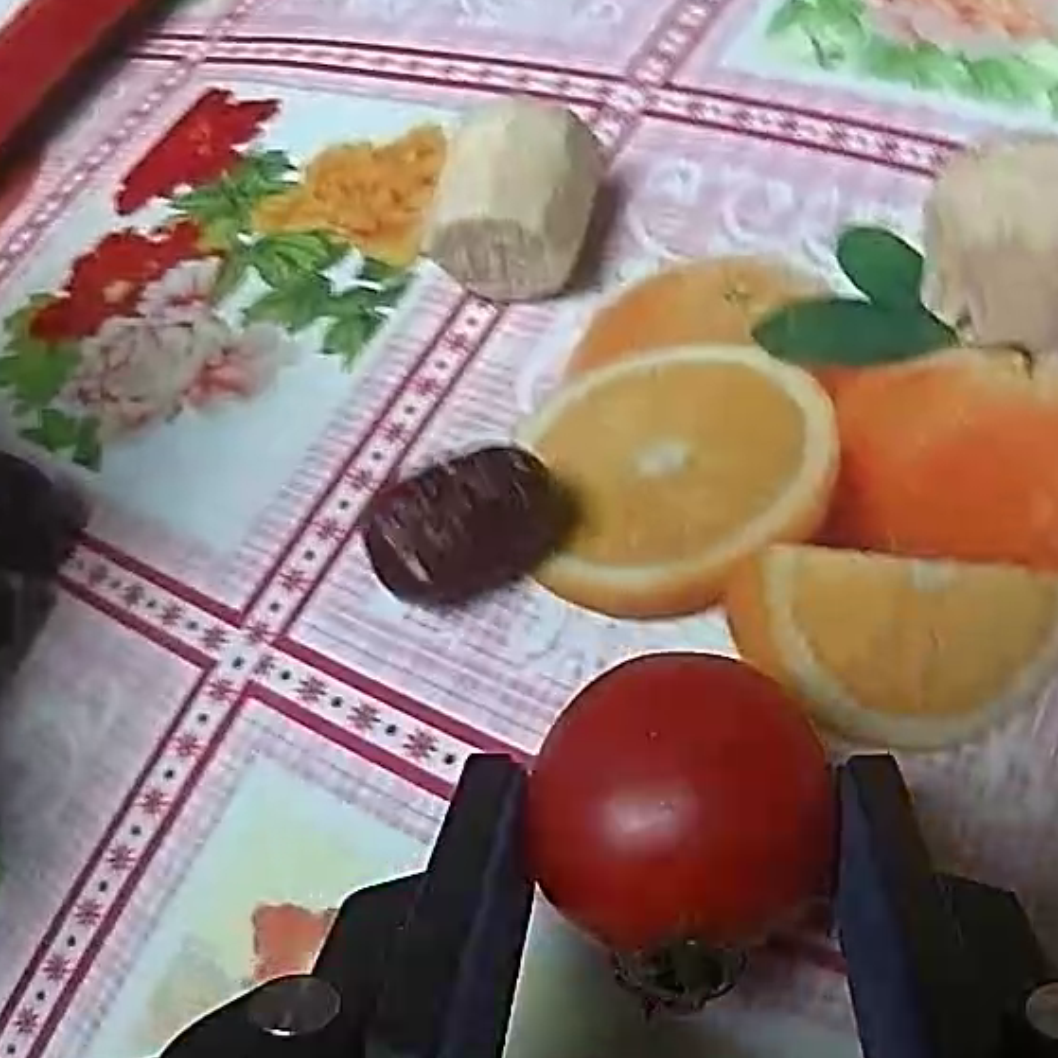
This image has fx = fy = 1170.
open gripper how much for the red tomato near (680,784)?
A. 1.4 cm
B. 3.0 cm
B.

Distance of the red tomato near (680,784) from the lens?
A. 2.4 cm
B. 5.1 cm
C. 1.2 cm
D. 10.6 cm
D.

